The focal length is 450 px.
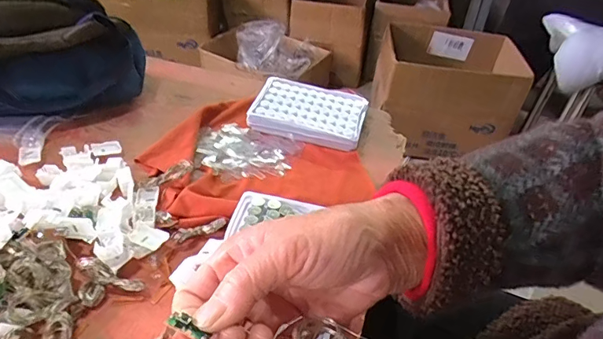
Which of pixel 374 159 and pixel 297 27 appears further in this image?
pixel 297 27

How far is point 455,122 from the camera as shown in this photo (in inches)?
50.96

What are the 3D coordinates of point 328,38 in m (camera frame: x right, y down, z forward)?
(0.096, -0.470, 1.630)

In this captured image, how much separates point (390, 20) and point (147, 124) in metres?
1.129

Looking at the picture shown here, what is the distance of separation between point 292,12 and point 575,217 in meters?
1.555

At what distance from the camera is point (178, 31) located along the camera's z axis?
1666 mm

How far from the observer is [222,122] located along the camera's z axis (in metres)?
0.541

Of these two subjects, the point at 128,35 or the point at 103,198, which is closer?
the point at 103,198

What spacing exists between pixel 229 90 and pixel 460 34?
1013 millimetres

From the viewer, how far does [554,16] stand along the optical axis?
1100mm

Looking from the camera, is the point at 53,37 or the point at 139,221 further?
the point at 53,37

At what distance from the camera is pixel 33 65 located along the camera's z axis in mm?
502

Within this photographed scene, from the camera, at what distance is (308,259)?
228mm

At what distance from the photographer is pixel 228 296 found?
0.702ft

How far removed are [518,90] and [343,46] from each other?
641 mm

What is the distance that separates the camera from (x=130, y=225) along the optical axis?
0.384m

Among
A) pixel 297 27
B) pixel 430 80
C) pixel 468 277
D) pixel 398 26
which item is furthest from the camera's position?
pixel 297 27

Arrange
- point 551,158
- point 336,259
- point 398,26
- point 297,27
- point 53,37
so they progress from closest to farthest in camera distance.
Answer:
point 336,259, point 551,158, point 53,37, point 398,26, point 297,27

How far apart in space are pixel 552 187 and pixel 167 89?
47.2 cm

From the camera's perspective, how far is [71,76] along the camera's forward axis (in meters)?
0.524

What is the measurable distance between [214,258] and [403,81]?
105.9cm

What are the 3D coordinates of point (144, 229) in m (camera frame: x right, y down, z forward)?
(-0.131, 0.050, 0.378)

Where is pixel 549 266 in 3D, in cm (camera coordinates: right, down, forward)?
(16.0, 6.2, 29.3)
